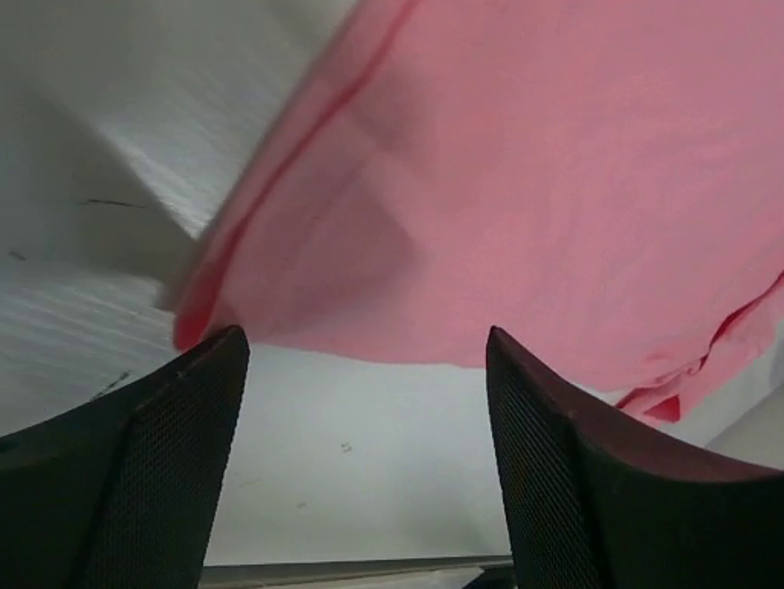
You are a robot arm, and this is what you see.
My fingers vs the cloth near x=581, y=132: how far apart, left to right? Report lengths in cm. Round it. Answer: right by 7
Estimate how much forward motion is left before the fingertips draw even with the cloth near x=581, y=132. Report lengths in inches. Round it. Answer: 3
